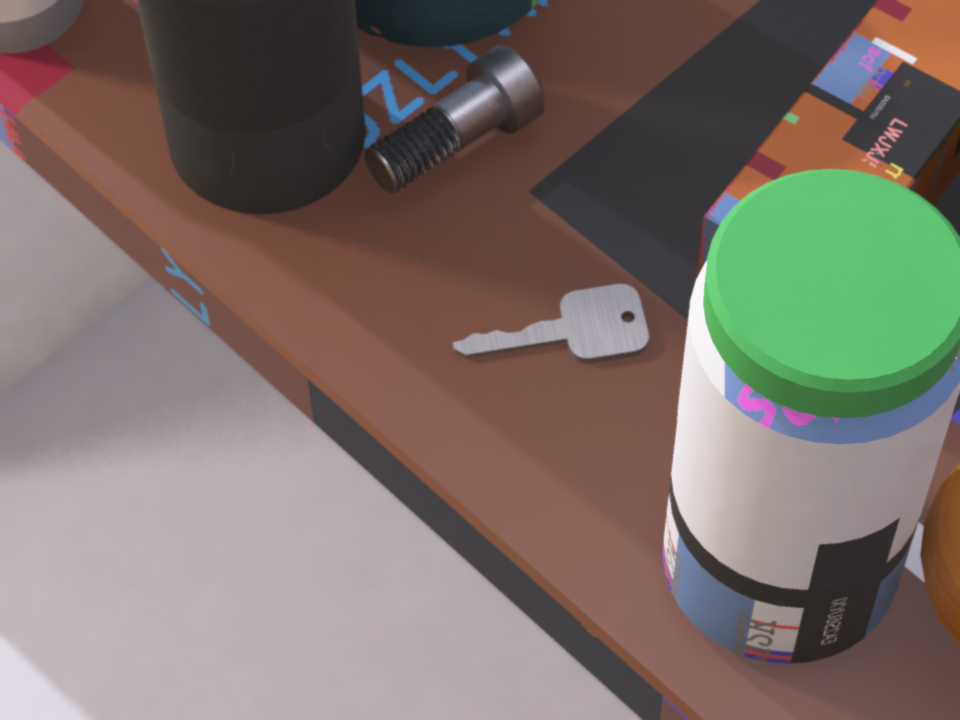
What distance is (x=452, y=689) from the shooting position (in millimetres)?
1360

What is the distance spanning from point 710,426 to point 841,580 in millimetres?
64

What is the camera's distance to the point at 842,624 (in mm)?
601

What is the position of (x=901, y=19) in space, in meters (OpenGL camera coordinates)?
(0.122, 0.099, -0.687)

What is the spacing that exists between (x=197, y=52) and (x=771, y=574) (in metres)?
0.210

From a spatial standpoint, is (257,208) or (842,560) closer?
(842,560)

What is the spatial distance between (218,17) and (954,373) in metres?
0.221

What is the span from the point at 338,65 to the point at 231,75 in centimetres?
3.4

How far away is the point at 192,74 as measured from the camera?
648 millimetres

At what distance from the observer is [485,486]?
651 millimetres

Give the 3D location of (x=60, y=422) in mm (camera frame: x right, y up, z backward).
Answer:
(-258, -38, -1456)

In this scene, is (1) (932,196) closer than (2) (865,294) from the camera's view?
No

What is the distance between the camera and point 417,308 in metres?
0.682

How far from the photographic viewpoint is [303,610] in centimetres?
138.7

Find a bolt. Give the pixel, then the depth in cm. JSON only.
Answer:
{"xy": [460, 118], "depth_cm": 69.3}

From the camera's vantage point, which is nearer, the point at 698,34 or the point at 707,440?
the point at 707,440

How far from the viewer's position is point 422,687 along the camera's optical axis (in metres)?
1.361

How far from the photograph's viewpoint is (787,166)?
0.660m
